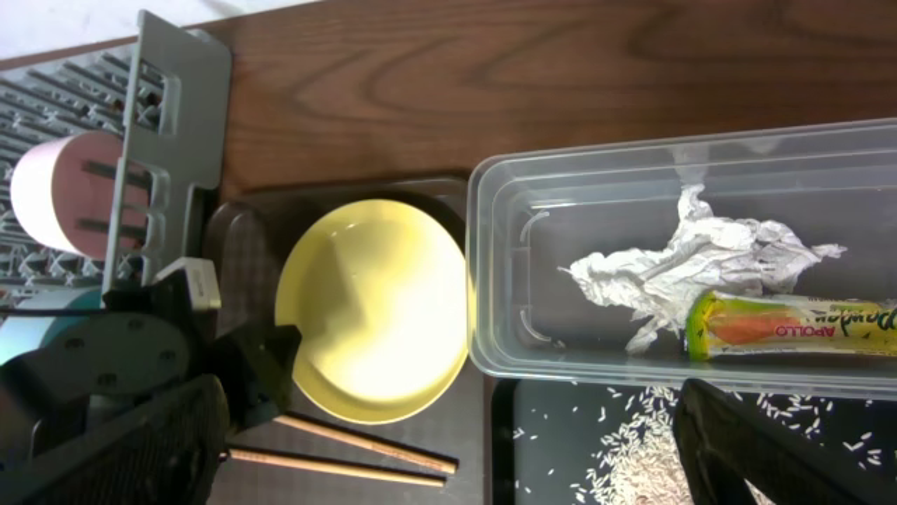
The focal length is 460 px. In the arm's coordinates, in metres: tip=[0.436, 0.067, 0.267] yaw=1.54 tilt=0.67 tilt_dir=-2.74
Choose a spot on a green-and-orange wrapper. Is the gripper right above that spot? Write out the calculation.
Green-and-orange wrapper: pixel (782, 323)
Going straight down, the gripper lands at: (542, 362)
Offset right in the image ≈ 0.140 m
Offset up in the image ≈ 0.023 m
Image right, in the arm's axes = (cos(yaw), sin(yaw)) = (cos(1.54), sin(1.54)) = (0.031, 1.000)
Image up, in the arm's axes = (-sin(yaw), cos(yaw)) = (-1.000, 0.031)
Move = offset right × image right + offset up × image up = 0.140 × (0.031, 1.000) + 0.023 × (-1.000, 0.031) = (-0.019, 0.141) m
Goal = tip + move = (0.436, 0.067) + (-0.019, 0.141) = (0.417, 0.208) m
Distance to move = √((-0.019)² + 0.141²) = 0.142 m
Lined up (within 0.02 m)? 0.142 ≥ 0.02, so no
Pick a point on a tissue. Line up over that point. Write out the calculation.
Tissue: pixel (736, 257)
Going straight down, the gripper lands at: (542, 362)
Offset right in the image ≈ 0.120 m
Offset up in the image ≈ 0.066 m
Image right, in the arm's axes = (cos(yaw), sin(yaw)) = (cos(1.54), sin(1.54)) = (0.031, 1.000)
Image up, in the arm's axes = (-sin(yaw), cos(yaw)) = (-1.000, 0.031)
Move = offset right × image right + offset up × image up = 0.120 × (0.031, 1.000) + 0.066 × (-1.000, 0.031) = (-0.062, 0.122) m
Goal = tip + move = (0.436, 0.067) + (-0.062, 0.122) = (0.374, 0.189) m
Distance to move = √((-0.062)² + 0.122²) = 0.137 m
Lined up before the move (within 0.02 m)? 0.137 ≥ 0.02, so no
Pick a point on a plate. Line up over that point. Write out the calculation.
Plate: pixel (372, 288)
Going straight down, the gripper lands at: (542, 362)
Offset right in the image ≈ -0.157 m
Offset up in the image ≈ 0.053 m
Image right, in the arm's axes = (cos(yaw), sin(yaw)) = (cos(1.54), sin(1.54)) = (0.031, 1.000)
Image up, in the arm's axes = (-sin(yaw), cos(yaw)) = (-1.000, 0.031)
Move = offset right × image right + offset up × image up = -0.157 × (0.031, 1.000) + 0.053 × (-1.000, 0.031) = (-0.058, -0.155) m
Goal = tip + move = (0.436, 0.067) + (-0.058, -0.155) = (0.378, -0.088) m
Distance to move = √((-0.058)² + (-0.155)²) = 0.165 m
Lined up before the move (within 0.02 m)? 0.165 ≥ 0.02, so no
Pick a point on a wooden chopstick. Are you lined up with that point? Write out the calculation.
Wooden chopstick: pixel (443, 465)
Going straight down, the gripper lands at: (542, 362)
Offset right in the image ≈ -0.089 m
Offset up in the image ≈ -0.088 m
Image right, in the arm's axes = (cos(yaw), sin(yaw)) = (cos(1.54), sin(1.54)) = (0.031, 1.000)
Image up, in the arm's axes = (-sin(yaw), cos(yaw)) = (-1.000, 0.031)
Move = offset right × image right + offset up × image up = -0.089 × (0.031, 1.000) + (-0.088) × (-1.000, 0.031) = (0.085, -0.092) m
Goal = tip + move = (0.436, 0.067) + (0.085, -0.092) = (0.521, -0.025) m
Distance to move = √(0.085² + (-0.092)²) = 0.125 m
Lined up (within 0.02 m)? 0.125 ≥ 0.02, so no
